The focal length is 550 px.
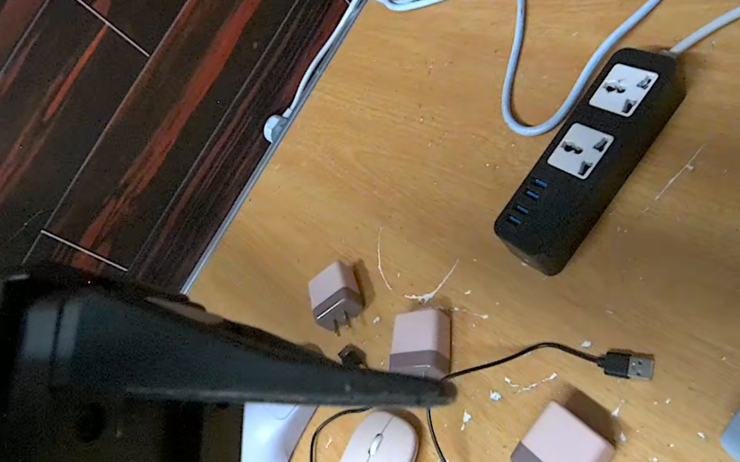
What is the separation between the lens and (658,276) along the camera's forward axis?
351 millimetres

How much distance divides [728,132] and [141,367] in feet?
1.266

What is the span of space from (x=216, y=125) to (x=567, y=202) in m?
0.489

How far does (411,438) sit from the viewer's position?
1.283 ft

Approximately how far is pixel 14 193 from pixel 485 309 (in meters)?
0.518

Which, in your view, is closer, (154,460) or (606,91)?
(154,460)

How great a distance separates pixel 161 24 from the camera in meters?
0.632

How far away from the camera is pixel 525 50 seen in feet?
1.636

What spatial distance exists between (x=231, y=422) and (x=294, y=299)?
15.77 inches

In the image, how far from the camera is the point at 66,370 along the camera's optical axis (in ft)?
0.366

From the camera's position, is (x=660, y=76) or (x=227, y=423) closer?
(x=227, y=423)

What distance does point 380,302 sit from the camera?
48.0cm

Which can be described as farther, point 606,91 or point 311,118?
point 311,118

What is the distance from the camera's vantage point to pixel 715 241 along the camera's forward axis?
341 millimetres

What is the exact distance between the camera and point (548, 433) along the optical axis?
1.068ft

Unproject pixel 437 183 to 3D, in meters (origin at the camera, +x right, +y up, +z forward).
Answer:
(0.061, 0.040, 0.496)

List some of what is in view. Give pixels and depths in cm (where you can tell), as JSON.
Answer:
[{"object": "loose USB cable", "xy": [628, 366]}, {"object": "black power strip", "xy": [589, 158], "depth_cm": 38.0}]

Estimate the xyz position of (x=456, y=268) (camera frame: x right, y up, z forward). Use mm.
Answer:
(70, -28, 446)
